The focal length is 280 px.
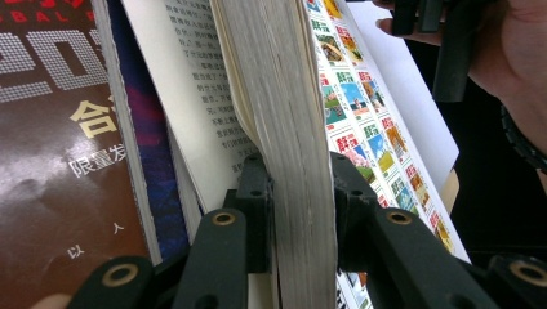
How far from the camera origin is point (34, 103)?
9.0 cm

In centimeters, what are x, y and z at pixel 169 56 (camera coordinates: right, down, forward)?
(-3.5, -3.3, 9.4)

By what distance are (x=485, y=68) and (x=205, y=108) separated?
0.249 m

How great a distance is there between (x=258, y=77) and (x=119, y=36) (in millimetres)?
62

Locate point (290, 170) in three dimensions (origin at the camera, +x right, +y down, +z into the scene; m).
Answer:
(0.005, 0.005, 0.086)

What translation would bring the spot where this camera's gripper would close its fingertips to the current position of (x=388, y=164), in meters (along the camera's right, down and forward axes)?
(0.077, 0.000, 0.095)

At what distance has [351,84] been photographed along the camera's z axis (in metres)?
0.205

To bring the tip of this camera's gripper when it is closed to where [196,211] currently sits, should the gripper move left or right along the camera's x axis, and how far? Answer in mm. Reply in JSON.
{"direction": "left", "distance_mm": 33}

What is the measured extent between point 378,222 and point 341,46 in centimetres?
17.8

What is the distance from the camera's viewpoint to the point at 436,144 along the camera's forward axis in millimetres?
374

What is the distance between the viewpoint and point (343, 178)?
87 millimetres

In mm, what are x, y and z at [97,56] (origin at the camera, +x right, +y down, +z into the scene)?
(-68, -38, 108)

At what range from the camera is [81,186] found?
9.1cm

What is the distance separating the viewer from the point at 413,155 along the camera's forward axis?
0.795ft

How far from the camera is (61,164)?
0.089 metres

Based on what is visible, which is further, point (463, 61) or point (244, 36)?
point (463, 61)

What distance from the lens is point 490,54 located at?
0.226 metres

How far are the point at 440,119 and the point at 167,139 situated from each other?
0.453 metres

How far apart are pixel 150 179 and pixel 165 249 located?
2.5 centimetres

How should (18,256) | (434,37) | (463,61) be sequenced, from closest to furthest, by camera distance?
(18,256) < (463,61) < (434,37)

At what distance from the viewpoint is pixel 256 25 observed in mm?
83

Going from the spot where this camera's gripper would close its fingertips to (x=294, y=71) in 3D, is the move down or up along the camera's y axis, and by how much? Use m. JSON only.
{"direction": "up", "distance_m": 0.032}

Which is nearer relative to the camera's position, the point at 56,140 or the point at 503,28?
the point at 56,140

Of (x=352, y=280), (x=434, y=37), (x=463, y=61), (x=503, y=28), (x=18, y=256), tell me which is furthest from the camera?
(x=434, y=37)

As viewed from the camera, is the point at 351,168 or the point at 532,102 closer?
the point at 351,168

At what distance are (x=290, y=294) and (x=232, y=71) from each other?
75mm

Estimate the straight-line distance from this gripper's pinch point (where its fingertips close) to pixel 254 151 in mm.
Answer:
19
